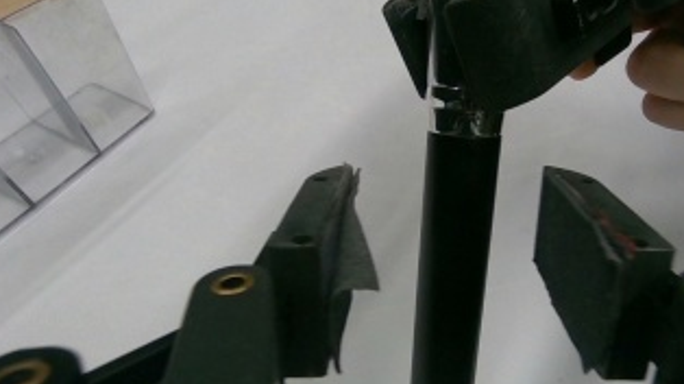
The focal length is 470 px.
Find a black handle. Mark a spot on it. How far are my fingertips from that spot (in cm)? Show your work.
Where the fingertips would meet: at (441, 215), depth ~ 11.4 cm
Black handle: at (462, 158), depth ~ 9.7 cm
Ahead = object depth - fingertip depth = 9.7 - 11.4 = -1.7 cm
Right of the fingertips ~ 0.3 cm
Down from the fingertips ~ -1.3 cm
Total distance = sqrt(ahead**2 + right**2 + down**2) = sqrt((-1.7)**2 + 0.3**2 + (-1.3)**2) = 2.2 cm
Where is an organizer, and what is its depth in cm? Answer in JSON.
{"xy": [42, 99], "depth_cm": 21.9}
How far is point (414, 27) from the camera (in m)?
0.10
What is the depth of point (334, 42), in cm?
33.9
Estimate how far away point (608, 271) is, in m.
0.07
